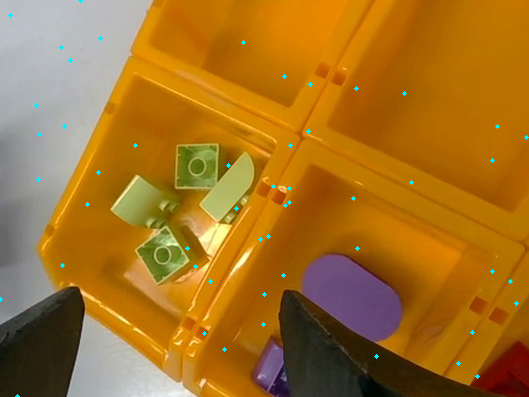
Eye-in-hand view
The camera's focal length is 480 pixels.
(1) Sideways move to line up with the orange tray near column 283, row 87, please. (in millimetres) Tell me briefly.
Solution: Looks like 65 mm right.
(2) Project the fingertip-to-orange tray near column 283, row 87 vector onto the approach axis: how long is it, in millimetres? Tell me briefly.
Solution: Approximately 215 mm.
